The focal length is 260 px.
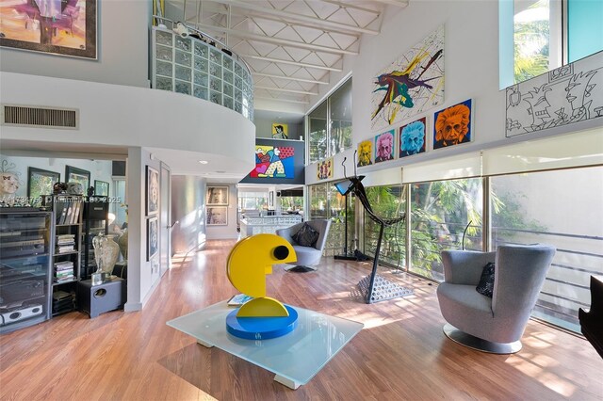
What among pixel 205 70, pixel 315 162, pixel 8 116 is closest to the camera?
pixel 8 116

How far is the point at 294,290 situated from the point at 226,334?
2.22 meters

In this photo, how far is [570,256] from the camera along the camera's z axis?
3.06 metres

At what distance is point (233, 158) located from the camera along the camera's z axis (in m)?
4.39

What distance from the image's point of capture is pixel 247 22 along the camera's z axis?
6609mm

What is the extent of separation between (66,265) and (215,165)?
2643mm

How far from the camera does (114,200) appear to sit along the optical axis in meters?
4.01

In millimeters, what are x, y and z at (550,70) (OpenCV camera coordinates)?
(2811, -1472, 2967)

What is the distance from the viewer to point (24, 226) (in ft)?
10.3

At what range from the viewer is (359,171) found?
6.66 meters

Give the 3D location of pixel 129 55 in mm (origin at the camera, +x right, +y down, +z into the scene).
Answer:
(-2274, -1925, 3479)

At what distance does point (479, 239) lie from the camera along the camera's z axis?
3.90 meters

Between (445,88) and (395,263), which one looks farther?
(395,263)

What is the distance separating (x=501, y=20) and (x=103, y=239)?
5985 millimetres

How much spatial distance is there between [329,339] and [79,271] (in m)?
3.62

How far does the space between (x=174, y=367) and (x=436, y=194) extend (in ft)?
14.9

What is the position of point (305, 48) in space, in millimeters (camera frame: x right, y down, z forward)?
(106, -3805, 6578)

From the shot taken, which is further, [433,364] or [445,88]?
[445,88]

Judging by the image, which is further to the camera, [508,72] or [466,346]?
[508,72]

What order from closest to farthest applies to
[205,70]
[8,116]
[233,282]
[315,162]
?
[233,282]
[8,116]
[205,70]
[315,162]

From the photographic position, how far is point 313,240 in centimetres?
568

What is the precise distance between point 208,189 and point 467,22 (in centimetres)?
884

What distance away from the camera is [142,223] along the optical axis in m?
3.60
